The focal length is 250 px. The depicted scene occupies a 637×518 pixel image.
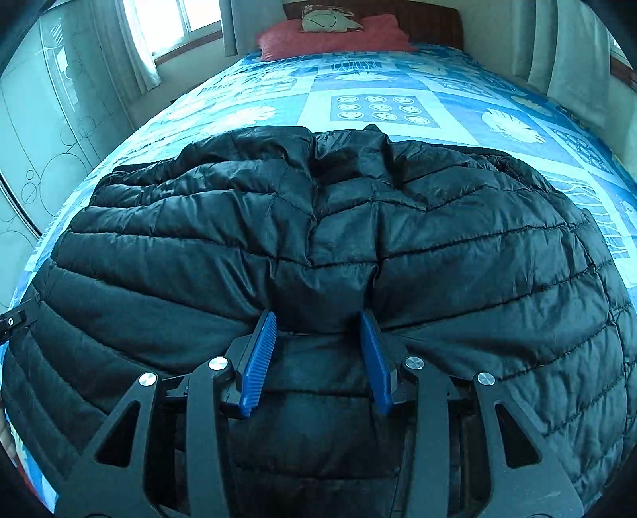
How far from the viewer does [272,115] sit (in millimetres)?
351

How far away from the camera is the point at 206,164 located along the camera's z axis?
15.4 centimetres

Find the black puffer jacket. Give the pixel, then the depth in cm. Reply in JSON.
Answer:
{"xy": [318, 238], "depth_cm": 12.8}

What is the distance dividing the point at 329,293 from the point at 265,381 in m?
0.054

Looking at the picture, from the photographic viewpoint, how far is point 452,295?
0.367ft

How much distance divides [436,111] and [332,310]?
380 mm

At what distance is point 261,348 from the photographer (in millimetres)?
93

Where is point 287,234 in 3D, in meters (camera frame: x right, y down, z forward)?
(-0.016, -0.012, 0.125)

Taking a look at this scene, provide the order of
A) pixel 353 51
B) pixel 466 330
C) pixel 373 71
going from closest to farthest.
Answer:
pixel 466 330, pixel 373 71, pixel 353 51

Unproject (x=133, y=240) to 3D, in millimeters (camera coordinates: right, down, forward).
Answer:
(-119, -11, 124)

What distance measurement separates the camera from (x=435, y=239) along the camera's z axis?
0.121 m

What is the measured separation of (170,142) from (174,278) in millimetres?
388

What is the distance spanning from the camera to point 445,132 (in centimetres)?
27.2

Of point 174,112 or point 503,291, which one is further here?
point 174,112

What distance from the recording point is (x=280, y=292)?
118 mm

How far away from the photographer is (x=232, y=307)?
116mm

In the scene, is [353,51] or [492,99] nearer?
[492,99]

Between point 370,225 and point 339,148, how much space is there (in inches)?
2.79
